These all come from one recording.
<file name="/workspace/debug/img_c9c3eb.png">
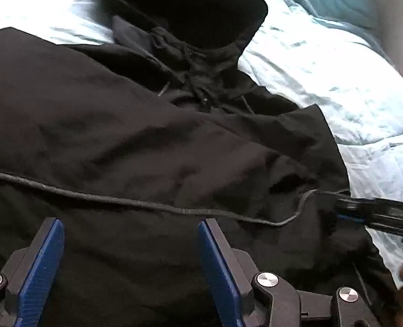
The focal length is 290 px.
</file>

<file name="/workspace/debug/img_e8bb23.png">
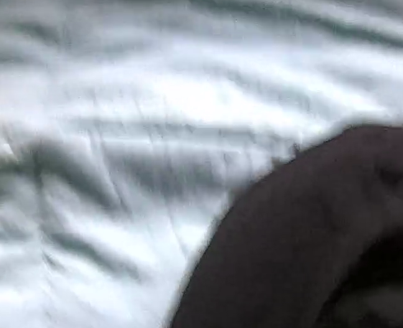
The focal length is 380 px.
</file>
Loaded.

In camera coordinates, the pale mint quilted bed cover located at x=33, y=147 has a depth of 18.8 cm.
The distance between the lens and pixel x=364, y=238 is 16.0 cm.
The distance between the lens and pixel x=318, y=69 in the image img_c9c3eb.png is 65.6 cm.
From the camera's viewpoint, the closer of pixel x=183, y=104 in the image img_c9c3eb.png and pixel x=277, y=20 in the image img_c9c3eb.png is pixel x=183, y=104 in the image img_c9c3eb.png.
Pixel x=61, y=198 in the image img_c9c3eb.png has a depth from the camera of 13.6 cm.
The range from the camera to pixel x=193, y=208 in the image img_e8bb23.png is 18.2 cm.
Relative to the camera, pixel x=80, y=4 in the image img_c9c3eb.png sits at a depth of 33.8 cm.
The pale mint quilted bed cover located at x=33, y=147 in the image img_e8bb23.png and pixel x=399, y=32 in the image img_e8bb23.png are 29.6 cm apart.
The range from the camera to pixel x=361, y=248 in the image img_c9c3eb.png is 33.7 cm.
